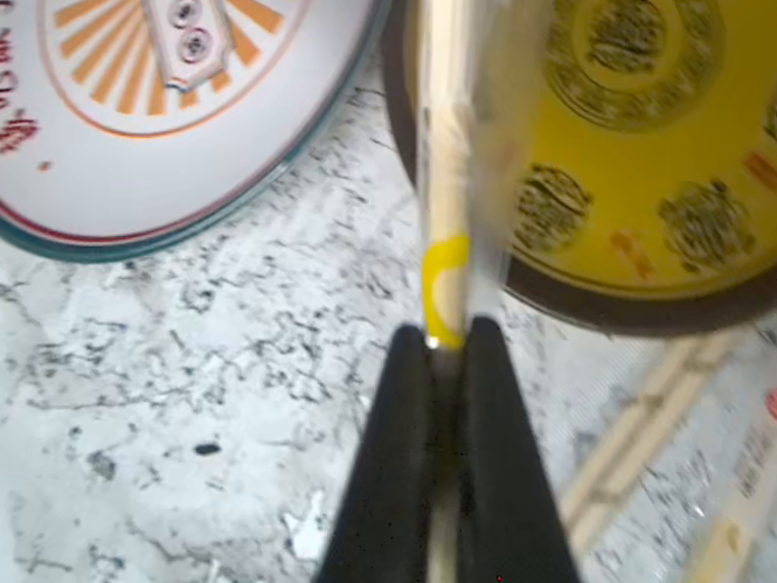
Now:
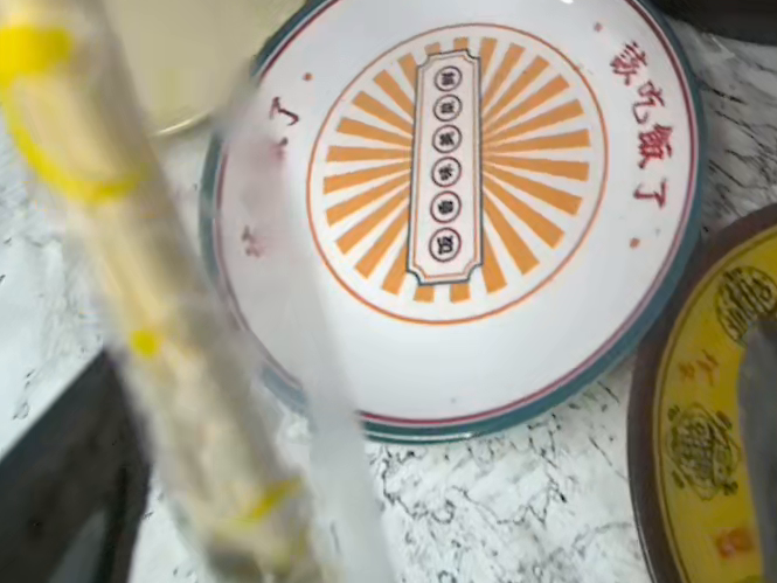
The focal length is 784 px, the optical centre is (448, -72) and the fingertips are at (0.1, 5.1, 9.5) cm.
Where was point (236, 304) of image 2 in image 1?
[4, 203]
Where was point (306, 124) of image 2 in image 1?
[23, 3]
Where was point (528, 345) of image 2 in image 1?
[292, 90]
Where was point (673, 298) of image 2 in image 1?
out of view
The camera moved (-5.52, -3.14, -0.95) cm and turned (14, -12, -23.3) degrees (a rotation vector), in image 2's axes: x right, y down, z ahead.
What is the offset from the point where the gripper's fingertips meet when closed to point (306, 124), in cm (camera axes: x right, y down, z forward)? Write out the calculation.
In image 1: (23, 3)
Lens distortion: small
Without the rotation = (23, 3) rotated by (-14, 12, 23.3) degrees = (172, 48)
Disparity in x = 172 - 306 = -134 px
Pixels from centre = 172 - 448 = -276 px
Depth = (focal length × move right - pixels from centre × move ahead) / disparity = (784 × (-5.52) - (-276) × (-0.95)) / (-134) = (-4327.68 - 262.2) / (-134) = -4589.88 / (-134) = 34.3 cm
Right of the camera ≈ -6.2 cm
Down from the camera ≈ 8.0 cm
From the fingertips = (right, down, depth) - fingertips = (-6.2, 8.0, 34.3) - (0.1, 5.1, 9.5) = (-6.3, 2.9, 24.8) cm
Between the fingers? no
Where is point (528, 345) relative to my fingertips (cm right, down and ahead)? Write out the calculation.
In image 1: (292, 90)
Lens distortion: small
Without the rotation = (292, 90) rotated by (-14, 12, 23.3) degrees = (356, 244)
Disparity in x = 356 - 528 = -172 px
Pixels from centre = 356 - 448 = -92 px
Depth = (focal length × move right - pixels from centre × move ahead) / disparity = (784 × (-5.52) - (-92) × (-0.95)) / (-172) = (-4327.68 - 87.4) / (-172) = -4415.08 / (-172) = 25.7 cm
Right of the camera ≈ 2.6 cm
Down from the camera ≈ 12.8 cm
From the fingertips = (right, down, depth) - fingertips = (2.6, 12.8, 25.7) - (0.1, 5.1, 9.5) = (2.5, 7.7, 16.2) cm
Between the fingers? no
